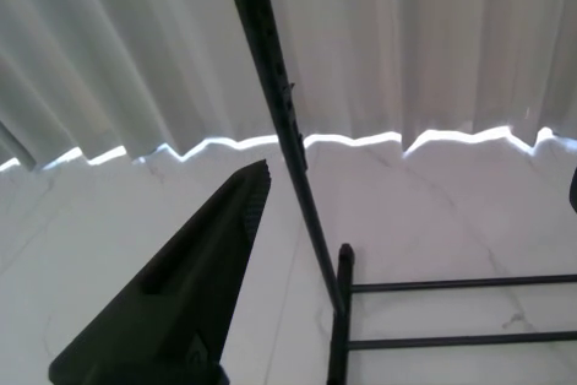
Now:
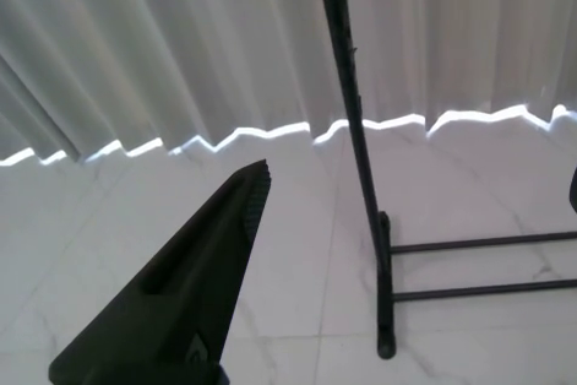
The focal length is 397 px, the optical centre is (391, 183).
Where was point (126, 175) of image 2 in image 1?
[86, 186]
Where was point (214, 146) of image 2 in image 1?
[182, 155]
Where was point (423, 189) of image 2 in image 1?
[394, 217]
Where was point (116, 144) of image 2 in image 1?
[77, 151]
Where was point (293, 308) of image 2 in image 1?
[240, 351]
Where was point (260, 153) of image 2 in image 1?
[225, 170]
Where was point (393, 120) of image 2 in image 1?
[370, 137]
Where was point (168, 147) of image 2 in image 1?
[132, 156]
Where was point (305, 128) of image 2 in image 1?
[276, 141]
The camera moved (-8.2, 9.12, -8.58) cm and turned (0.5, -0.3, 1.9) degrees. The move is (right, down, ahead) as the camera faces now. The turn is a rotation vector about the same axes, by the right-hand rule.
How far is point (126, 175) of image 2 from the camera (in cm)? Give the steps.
Same point in image 1: (86, 186)
Lens distortion: too large to triangulate
Depth by eye ≈ 144.0 cm
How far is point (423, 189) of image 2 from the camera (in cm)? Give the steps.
Same point in image 1: (394, 217)
Lens distortion: small
With the camera's turn undone = (394, 217) rotated by (-0.5, 0.3, -1.9) degrees = (397, 220)
Parallax in y = 220 - 189 = 31 px
Pixels from centre = 220 - 183 = 37 px
Depth = (focal length × move down - pixels from centre × move ahead) / parallax = (397 × 9.12 - 37 × (-8.58)) / 31 = (3620.64 - (-317.46)) / 31 = 3938.1 / 31 = 127.0 cm
